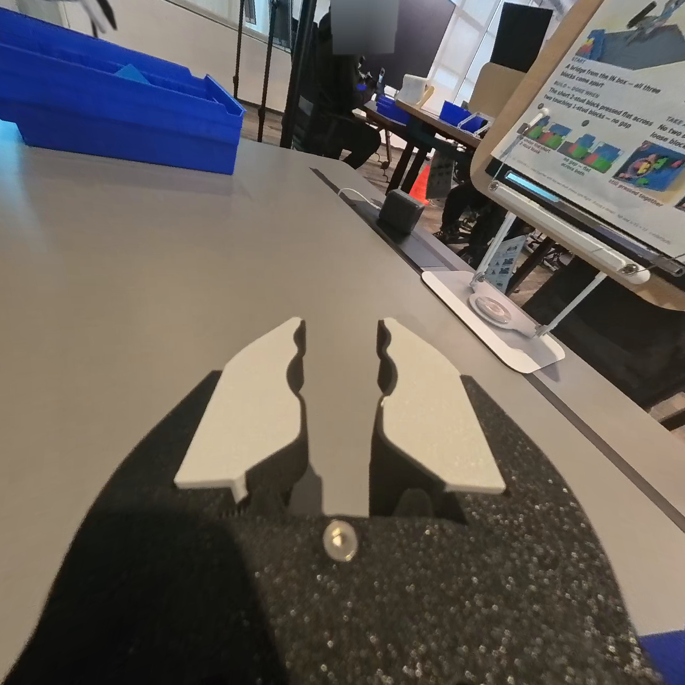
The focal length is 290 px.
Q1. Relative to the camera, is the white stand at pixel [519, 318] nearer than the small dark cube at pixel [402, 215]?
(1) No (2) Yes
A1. (2) Yes

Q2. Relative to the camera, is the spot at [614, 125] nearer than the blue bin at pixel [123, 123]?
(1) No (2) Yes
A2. (2) Yes

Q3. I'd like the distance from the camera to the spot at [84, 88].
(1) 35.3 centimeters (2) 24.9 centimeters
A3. (1) 35.3 centimeters

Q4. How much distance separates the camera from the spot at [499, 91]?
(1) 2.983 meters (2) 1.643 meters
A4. (2) 1.643 meters

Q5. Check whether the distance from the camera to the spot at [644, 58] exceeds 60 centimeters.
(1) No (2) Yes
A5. (1) No

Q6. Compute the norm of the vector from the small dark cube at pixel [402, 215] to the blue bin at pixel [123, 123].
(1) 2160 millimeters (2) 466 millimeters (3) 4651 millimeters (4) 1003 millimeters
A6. (2) 466 millimeters

